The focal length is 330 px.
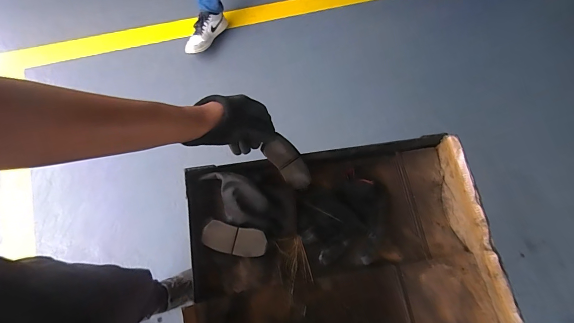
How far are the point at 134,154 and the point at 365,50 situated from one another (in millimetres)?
1171

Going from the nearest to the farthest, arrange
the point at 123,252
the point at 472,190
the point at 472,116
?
the point at 472,190
the point at 123,252
the point at 472,116

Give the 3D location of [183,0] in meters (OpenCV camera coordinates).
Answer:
(-0.606, -0.946, 1.926)

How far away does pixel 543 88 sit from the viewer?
63.24 inches

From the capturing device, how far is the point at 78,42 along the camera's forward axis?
4.937 feet

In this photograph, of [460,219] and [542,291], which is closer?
[460,219]

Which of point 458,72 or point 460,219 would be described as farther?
point 458,72

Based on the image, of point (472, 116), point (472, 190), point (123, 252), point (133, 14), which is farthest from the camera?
point (133, 14)

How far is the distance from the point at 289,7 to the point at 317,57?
297 millimetres

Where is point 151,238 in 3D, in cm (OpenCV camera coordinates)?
(-52.2, 29.6, 126.0)

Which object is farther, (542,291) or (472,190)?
(542,291)

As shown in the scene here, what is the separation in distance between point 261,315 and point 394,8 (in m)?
1.65

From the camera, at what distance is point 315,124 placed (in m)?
1.63

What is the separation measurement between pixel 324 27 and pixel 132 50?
0.93 m

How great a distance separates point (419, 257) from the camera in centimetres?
54.5

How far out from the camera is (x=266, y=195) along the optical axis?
53.8 cm

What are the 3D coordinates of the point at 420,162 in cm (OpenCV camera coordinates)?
(24.4, 0.2, 59.9)

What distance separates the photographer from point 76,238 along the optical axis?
4.159 ft

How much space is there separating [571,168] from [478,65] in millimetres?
657

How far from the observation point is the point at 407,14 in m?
1.66

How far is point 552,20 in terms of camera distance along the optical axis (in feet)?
5.36

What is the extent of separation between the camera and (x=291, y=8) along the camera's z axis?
1655 millimetres

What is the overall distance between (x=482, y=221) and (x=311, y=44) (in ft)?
4.32
